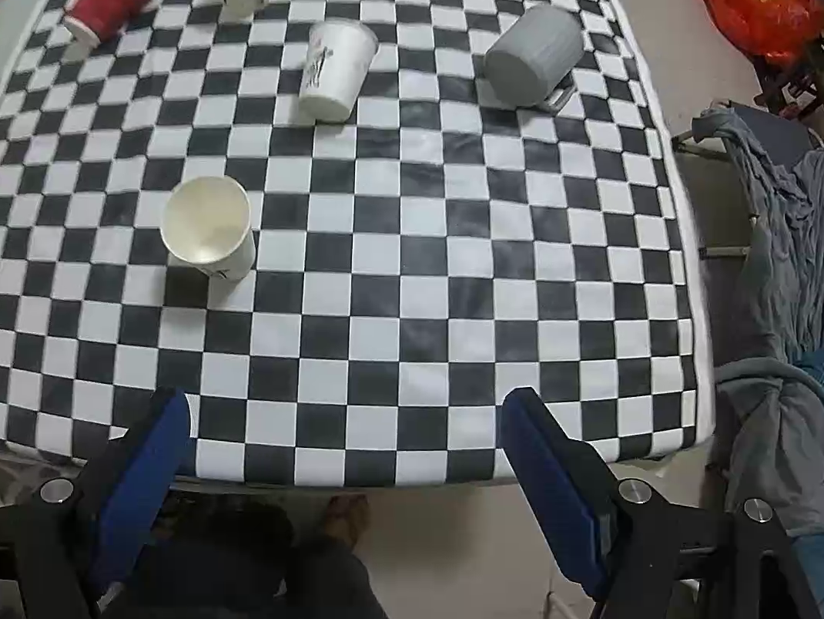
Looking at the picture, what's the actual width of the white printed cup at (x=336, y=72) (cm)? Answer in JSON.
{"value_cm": 6.3}
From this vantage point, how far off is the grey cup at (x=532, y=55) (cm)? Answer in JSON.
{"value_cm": 43.1}
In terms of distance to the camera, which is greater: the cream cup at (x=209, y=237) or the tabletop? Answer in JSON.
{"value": "tabletop"}
